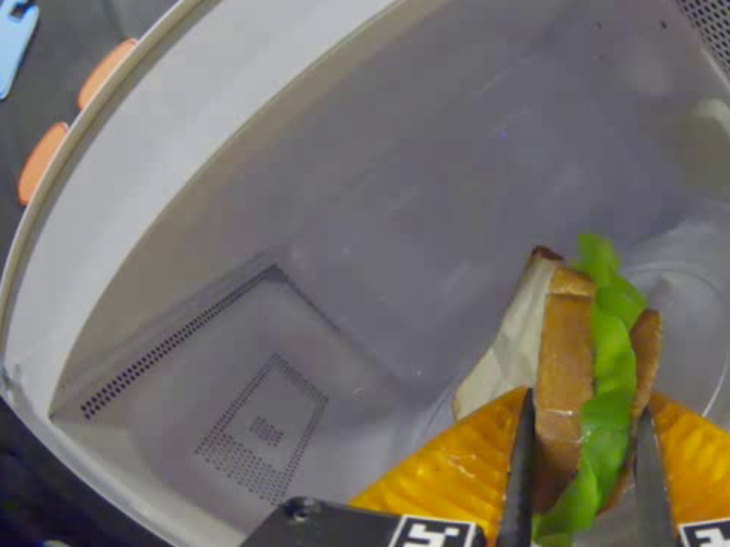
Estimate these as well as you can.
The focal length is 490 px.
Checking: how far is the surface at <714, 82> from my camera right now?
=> Roughly 4.8 in
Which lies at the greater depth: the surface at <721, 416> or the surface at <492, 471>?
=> The surface at <721, 416>
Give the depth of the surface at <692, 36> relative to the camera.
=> Roughly 4.4 in
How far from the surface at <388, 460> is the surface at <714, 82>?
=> Roughly 12.3 in
